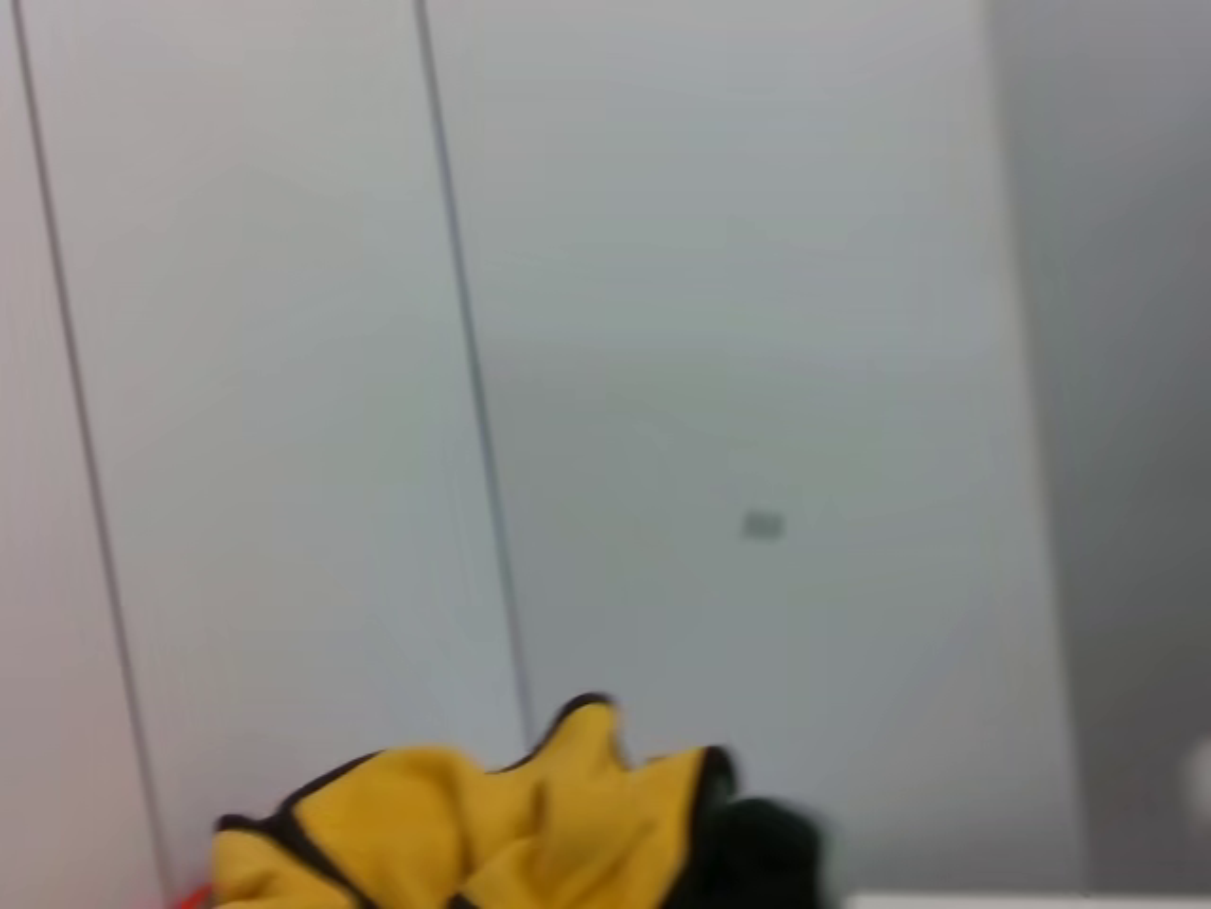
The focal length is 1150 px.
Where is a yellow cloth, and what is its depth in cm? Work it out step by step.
Location: (409, 828)
Endpoints: (286, 802), (701, 802)
Apparent size = 701 − 286 = 415 px
True size ≈ 17.3 cm
Depth = focal length × true size / apparent size = 1150 × 17.3 / 415 = 47.9 cm
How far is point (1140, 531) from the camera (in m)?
0.84
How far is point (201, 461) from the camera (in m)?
0.55
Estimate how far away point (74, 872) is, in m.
0.46
